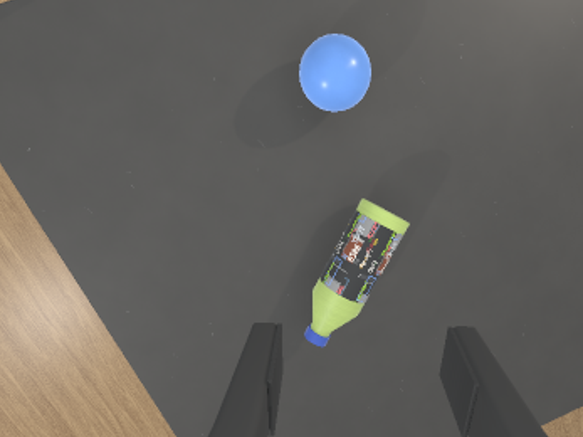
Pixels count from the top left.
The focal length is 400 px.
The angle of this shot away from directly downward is 14 deg.
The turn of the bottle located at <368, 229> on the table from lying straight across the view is 63 deg.
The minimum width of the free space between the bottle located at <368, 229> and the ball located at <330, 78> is 10.0 centimeters.
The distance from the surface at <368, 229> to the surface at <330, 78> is 16.2 centimeters.
